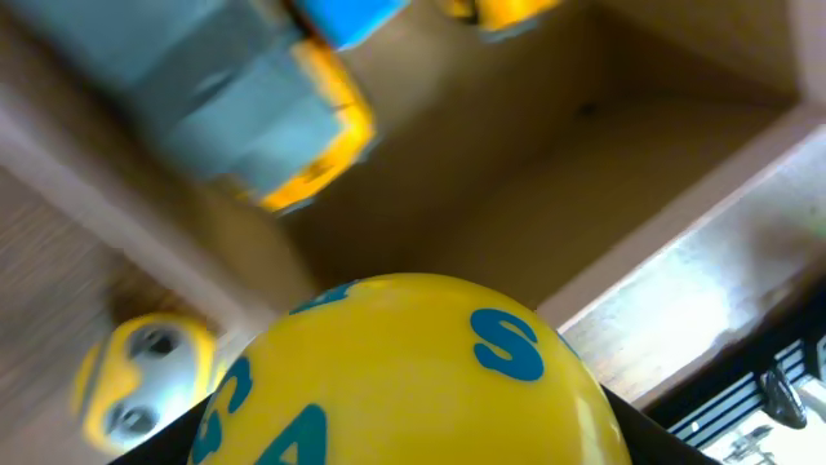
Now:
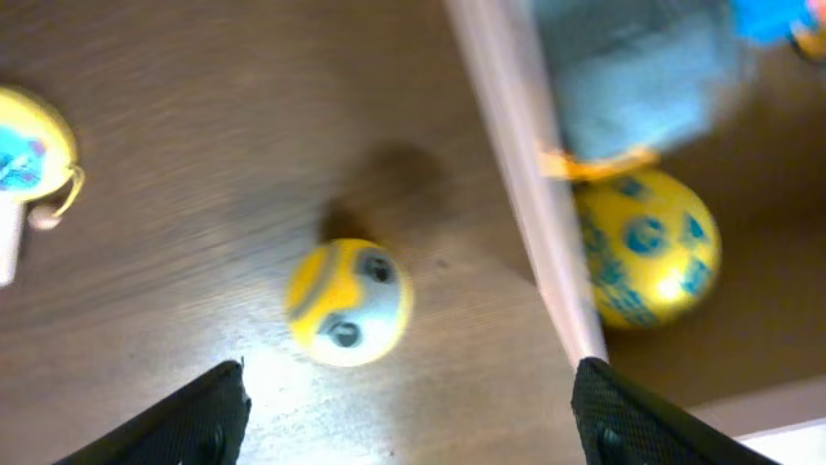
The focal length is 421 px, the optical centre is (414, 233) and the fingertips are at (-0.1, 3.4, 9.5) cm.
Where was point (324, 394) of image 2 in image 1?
out of view
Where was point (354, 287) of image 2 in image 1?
[130, 372]
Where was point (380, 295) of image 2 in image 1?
[166, 367]
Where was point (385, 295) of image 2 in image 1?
[174, 363]
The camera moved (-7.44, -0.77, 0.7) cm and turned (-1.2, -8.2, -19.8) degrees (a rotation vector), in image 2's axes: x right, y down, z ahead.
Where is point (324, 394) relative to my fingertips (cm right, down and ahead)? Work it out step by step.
In image 1: out of view, so can't triangulate
Estimated depth ~ 27.0 cm
Right of the camera = (x - centre x) * depth / focal length = (324 - 414) * 27.0 / 421 = -5.8 cm
Down from the camera = (y - centre y) * depth / focal length = (394 - 233) * 27.0 / 421 = 10.3 cm
Offset = (right, down, depth) - fingertips = (-5.8, 10.3, 27.0) - (-0.1, 3.4, 9.5) = (-5.7, 6.9, 17.5) cm
Between the fingers? no
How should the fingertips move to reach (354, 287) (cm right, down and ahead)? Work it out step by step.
In image 1: (130, 372)
Lens distortion: small
Corrected for the turn = (130, 372) rotated by (1.2, 8.2, 19.8) degrees = (185, 266)
Disparity in x = 185 - 354 = -169 px
Pixels from centre = 185 - 414 = -229 px
Depth = (focal length * move right - pixels from centre * move ahead) / disparity = (421 * (-7.44) - (-229) * 0.7) / (-169) = (-3132.24 - (-160.3)) / (-169) = -2971.94 / (-169) = 17.6 cm
Right of the camera = (x - centre x) * depth / focal length = (354 - 414) * 17.6 / 421 = -2.5 cm
Down from the camera = (y - centre y) * depth / focal length = (287 - 233) * 17.6 / 421 = 2.3 cm
Offset = (right, down, depth) - fingertips = (-2.5, 2.3, 17.6) - (-0.1, 3.4, 9.5) = (-2.4, -1.1, 8.1) cm
Between the fingers? no
